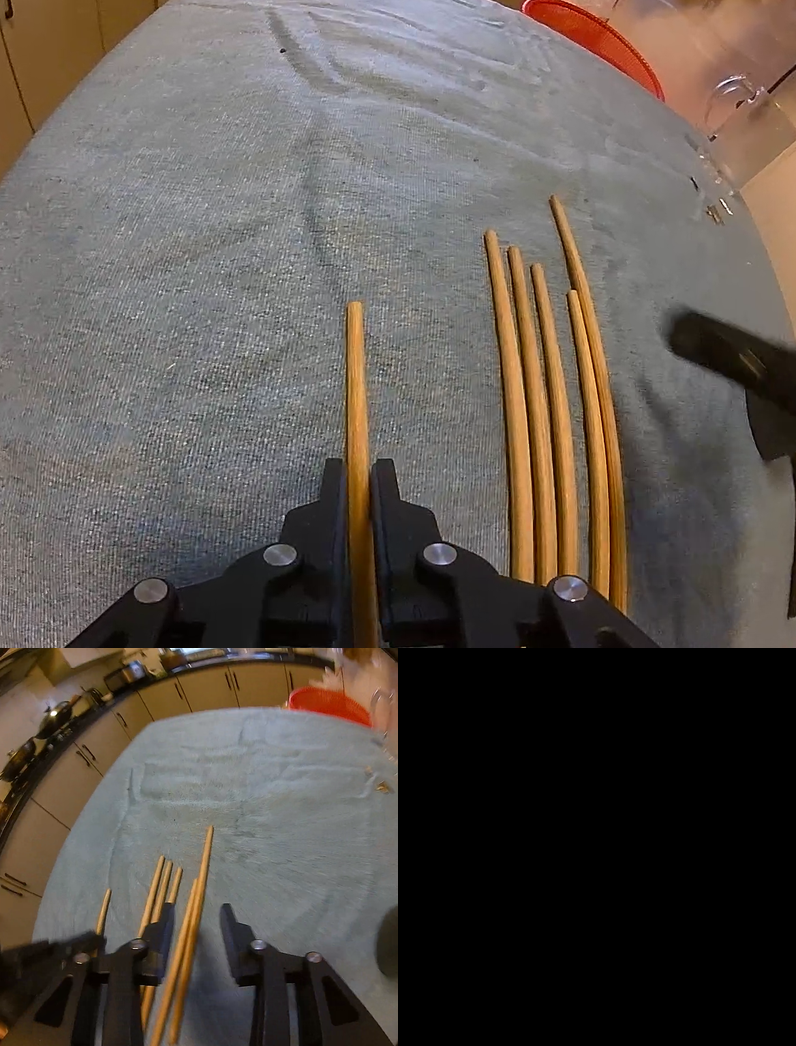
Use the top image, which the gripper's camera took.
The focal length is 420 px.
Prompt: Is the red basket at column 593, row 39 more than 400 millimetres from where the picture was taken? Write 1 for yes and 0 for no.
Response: 1

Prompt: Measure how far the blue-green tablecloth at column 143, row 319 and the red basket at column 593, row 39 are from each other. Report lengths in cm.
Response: I'd say 103.5 centimetres.

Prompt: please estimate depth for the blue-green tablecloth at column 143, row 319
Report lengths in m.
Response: Estimated at 0.121 metres.

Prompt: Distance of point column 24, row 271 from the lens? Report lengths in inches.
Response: I'd say 4.3 inches.

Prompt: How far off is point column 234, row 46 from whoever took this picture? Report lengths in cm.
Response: The camera is 19.8 centimetres from point column 234, row 46.

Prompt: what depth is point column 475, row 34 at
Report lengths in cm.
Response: Somewhere near 30.7 centimetres.

